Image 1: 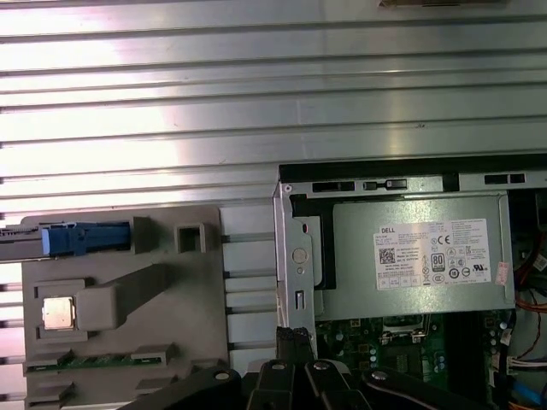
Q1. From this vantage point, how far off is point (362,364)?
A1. 354 mm

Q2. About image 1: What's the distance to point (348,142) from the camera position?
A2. 384 mm

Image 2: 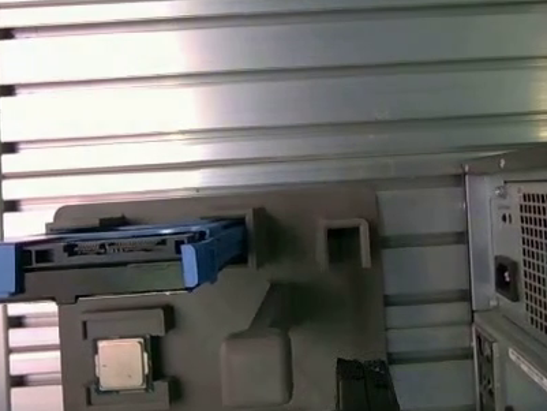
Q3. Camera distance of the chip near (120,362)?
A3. 367 mm

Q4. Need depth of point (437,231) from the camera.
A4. 364 mm

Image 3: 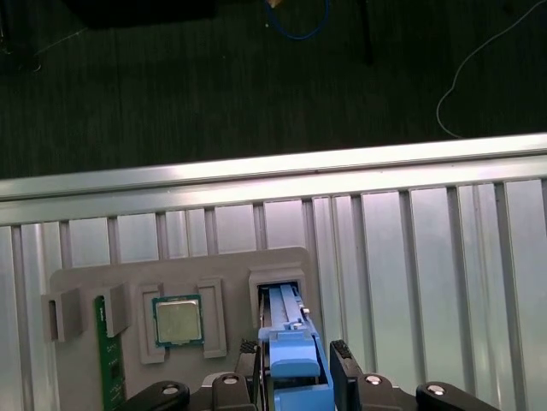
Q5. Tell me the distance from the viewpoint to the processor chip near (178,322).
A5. 250 mm

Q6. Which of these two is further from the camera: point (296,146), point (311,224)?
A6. point (296,146)

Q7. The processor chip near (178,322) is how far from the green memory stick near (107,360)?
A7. 56 mm

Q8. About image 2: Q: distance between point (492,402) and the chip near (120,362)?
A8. 235 mm

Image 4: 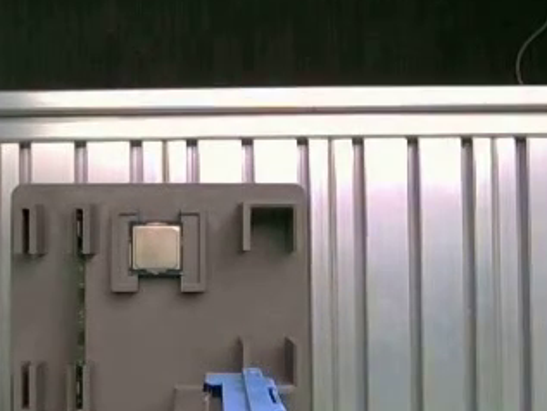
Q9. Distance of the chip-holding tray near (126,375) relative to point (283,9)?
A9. 1014 mm

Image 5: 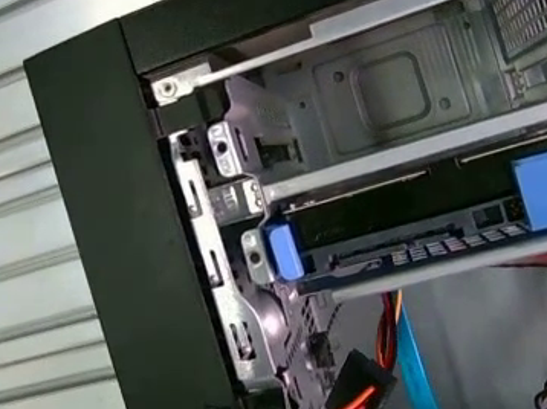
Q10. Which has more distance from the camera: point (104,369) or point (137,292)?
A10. point (104,369)

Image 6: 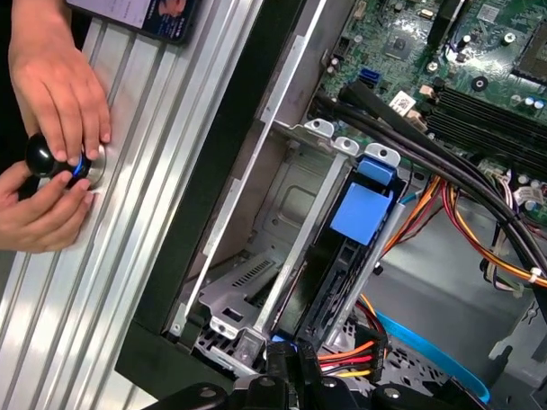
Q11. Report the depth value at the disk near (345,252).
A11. 189 mm

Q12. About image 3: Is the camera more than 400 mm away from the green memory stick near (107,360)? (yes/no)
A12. no

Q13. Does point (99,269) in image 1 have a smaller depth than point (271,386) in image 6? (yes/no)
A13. no

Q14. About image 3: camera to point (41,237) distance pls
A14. 270 mm

